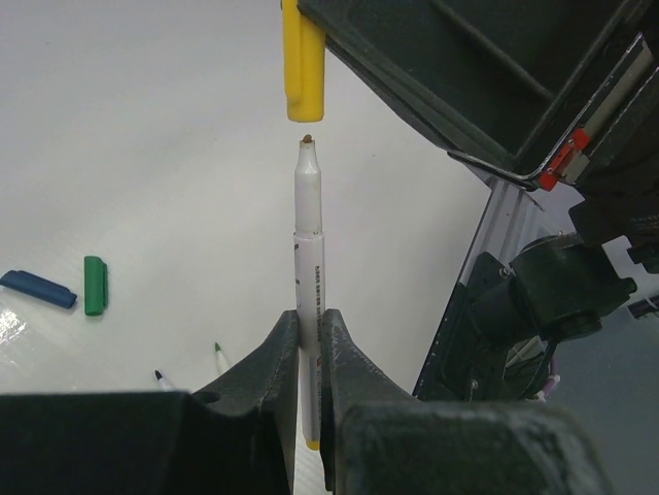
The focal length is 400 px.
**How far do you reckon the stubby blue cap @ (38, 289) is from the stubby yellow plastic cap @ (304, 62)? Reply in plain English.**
Around 24.6 cm, point to point.

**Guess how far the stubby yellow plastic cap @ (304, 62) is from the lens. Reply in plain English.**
About 10.9 cm from the camera.

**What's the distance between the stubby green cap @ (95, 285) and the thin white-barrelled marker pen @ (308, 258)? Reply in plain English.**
Around 21.6 cm.

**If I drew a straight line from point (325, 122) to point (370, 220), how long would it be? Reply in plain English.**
It comes to 14.1 cm.

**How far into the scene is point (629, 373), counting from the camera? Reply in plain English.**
Close to 56.0 cm.

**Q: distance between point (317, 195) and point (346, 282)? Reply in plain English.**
That's roughly 27.5 cm.

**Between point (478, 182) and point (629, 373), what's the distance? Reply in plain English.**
Estimated: 34.5 cm.

